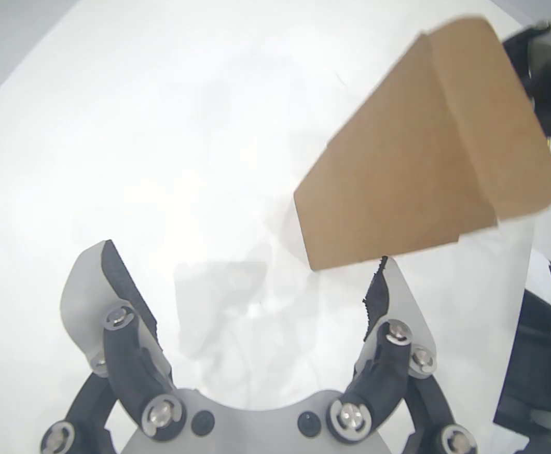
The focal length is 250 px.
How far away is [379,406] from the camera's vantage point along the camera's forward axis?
0.060 m

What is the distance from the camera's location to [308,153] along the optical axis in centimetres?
26.5

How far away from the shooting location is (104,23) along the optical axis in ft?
0.822

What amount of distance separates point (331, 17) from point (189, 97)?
0.214 metres

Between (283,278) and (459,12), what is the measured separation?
49.2 centimetres

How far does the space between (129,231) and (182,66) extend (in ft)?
0.591

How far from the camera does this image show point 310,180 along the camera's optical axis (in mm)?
216

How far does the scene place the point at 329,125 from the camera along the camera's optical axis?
27.9cm

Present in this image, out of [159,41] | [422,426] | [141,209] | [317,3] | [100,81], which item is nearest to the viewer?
[422,426]

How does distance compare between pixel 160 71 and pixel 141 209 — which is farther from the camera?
pixel 160 71

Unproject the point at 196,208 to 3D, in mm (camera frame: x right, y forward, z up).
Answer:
(-72, 226, 17)

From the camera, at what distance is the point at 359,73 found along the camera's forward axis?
12.07 inches

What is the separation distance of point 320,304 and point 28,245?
260 mm

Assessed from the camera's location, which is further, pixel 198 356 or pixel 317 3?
pixel 317 3

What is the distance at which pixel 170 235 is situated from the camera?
21.5 centimetres

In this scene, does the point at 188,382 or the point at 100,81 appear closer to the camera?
the point at 188,382

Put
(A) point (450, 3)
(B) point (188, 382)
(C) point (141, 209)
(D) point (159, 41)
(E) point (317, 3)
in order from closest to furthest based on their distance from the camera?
(B) point (188, 382) → (C) point (141, 209) → (D) point (159, 41) → (E) point (317, 3) → (A) point (450, 3)

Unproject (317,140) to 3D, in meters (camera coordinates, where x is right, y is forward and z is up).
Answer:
(0.044, 0.271, 0.091)

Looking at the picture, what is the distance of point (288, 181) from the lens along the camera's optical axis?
252 mm

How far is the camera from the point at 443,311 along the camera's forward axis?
0.255m

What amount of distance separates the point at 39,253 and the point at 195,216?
0.134m

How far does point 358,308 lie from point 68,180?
0.291 meters

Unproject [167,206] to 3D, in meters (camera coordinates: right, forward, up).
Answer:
(-0.098, 0.220, 0.019)
